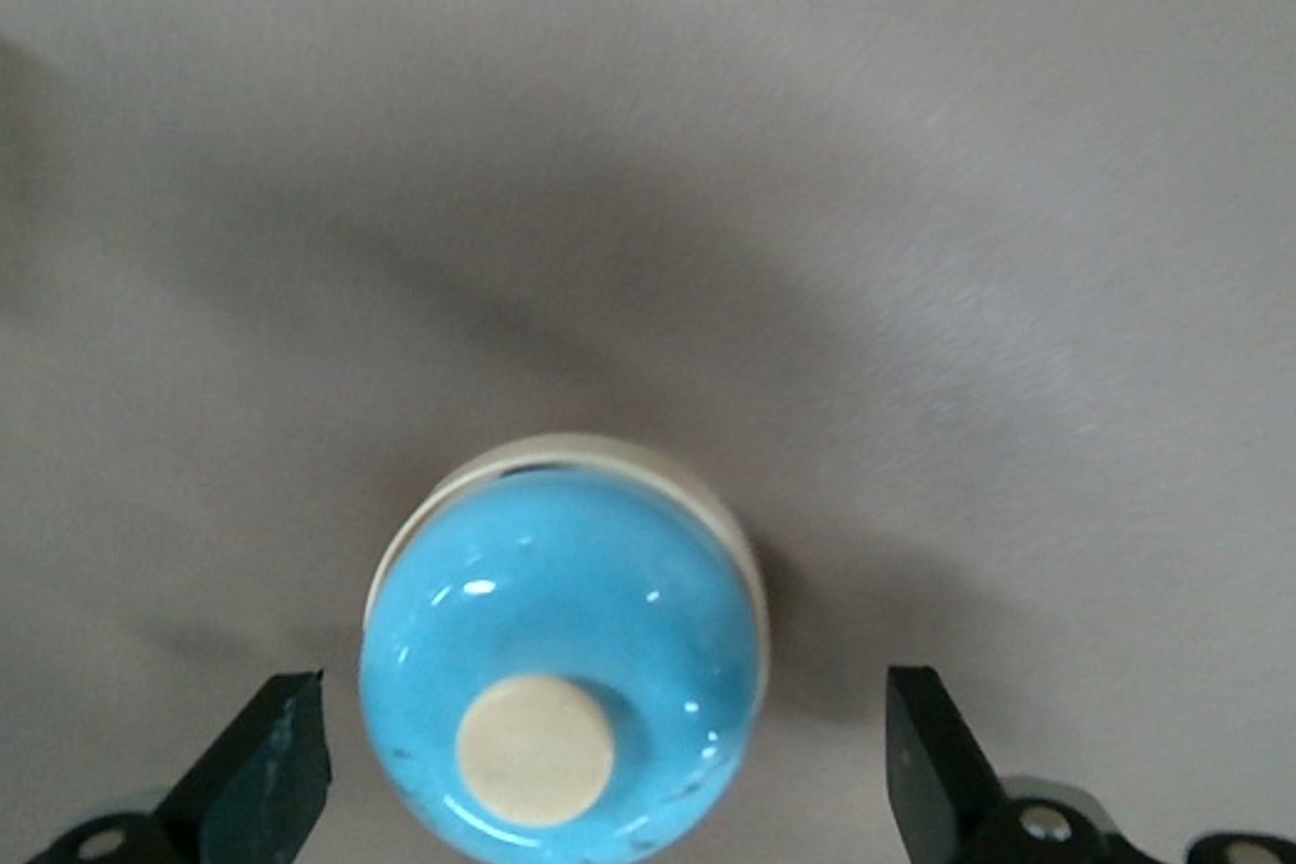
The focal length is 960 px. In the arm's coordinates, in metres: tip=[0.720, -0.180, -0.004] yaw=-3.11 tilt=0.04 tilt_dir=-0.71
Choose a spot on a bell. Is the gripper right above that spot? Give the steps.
Bell: at (564, 657)
Spot straight below the gripper: (604, 687)
Offset right in the picture ≈ -0.002 m
Offset up in the picture ≈ 0.021 m
Picture right, in the arm's axes = (cos(yaw), sin(yaw)) = (cos(-3.11), sin(-3.11)) = (-1.000, -0.032)
Picture up, in the arm's axes = (-sin(yaw), cos(yaw)) = (0.032, -1.000)
Move = offset right × picture right + offset up × picture up = -0.002 × (-1.000, -0.032) + 0.021 × (0.032, -1.000) = (0.003, -0.021) m
Target = tip + move = (0.720, -0.180) + (0.003, -0.021) = (0.723, -0.201) m
Distance to move = √(0.003² + (-0.021)²) = 0.021 m
Lined up (within 0.02 m)? 0.021 ≥ 0.02, so no
